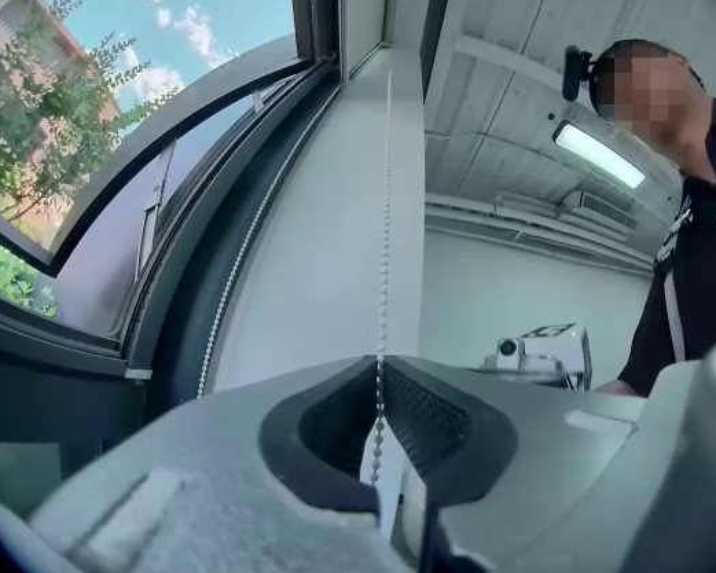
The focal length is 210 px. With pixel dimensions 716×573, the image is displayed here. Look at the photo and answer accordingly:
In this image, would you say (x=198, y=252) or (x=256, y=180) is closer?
(x=198, y=252)

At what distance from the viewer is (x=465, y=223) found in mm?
1866

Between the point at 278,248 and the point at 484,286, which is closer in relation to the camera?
the point at 278,248

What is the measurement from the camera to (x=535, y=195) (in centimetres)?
152.7

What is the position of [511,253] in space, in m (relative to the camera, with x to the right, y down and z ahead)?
(1.676, -0.320, 1.910)

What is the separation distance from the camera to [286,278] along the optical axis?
0.800 ft

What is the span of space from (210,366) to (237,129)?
357 millimetres

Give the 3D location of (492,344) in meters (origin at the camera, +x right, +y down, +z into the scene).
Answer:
(1.212, 0.559, 1.678)

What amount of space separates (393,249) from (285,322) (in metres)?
0.155

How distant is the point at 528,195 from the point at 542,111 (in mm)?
889

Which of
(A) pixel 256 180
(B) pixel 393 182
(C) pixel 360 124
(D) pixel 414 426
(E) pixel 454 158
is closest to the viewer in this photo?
(D) pixel 414 426

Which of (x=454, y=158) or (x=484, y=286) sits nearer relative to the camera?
(x=454, y=158)

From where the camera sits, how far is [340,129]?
34.6 centimetres

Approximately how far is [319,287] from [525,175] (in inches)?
84.85

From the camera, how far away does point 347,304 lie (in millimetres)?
233

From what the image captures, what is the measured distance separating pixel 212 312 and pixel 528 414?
26.8 centimetres

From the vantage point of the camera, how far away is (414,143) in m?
0.327

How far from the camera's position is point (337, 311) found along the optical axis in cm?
23.0

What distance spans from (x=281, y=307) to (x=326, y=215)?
0.136 meters

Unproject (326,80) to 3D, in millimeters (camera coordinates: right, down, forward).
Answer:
(-87, -500, 362)

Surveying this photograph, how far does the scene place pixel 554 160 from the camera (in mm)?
1125

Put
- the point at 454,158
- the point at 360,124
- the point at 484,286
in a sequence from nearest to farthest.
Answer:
the point at 360,124, the point at 454,158, the point at 484,286

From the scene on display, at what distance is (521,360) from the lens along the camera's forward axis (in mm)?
160
